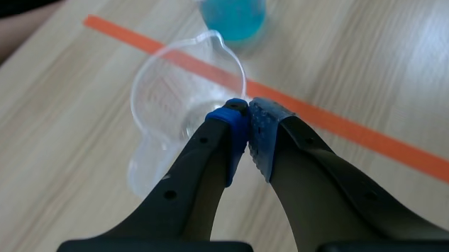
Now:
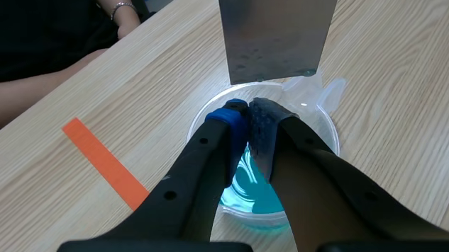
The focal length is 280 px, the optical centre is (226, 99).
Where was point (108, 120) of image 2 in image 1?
[117, 8]
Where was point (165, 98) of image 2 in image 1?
out of view
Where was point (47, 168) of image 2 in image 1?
[81, 44]
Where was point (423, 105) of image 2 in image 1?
out of view
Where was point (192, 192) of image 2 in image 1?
on the gripper
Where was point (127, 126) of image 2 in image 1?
[132, 8]
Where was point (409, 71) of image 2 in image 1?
out of view
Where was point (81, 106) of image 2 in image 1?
[92, 4]
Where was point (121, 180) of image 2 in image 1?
[138, 38]
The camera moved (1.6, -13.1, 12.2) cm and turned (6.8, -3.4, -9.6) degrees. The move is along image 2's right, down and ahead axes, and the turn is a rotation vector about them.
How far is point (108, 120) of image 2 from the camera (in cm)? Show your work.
In image 1: (117, 8)
Lens distortion: small
Without the rotation = (117, 8) rotated by (-6.8, 3.4, 9.6) degrees = (152, 30)
Shift in y = 30 − 120 = -90 px
Pixels from centre = 30 − 99 = -69 px
Depth = (focal length × move down − pixels from centre × move ahead) ÷ shift = (280 × (-13.1) − (-69) × 12.2) ÷ (-90) = (-3668 − (-841.8)) ÷ (-90) = -2826.2 ÷ (-90) = 31.4 cm
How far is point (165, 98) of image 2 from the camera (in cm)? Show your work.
In image 1: out of view, so can't triangulate
Depth ≈ 31.8 cm
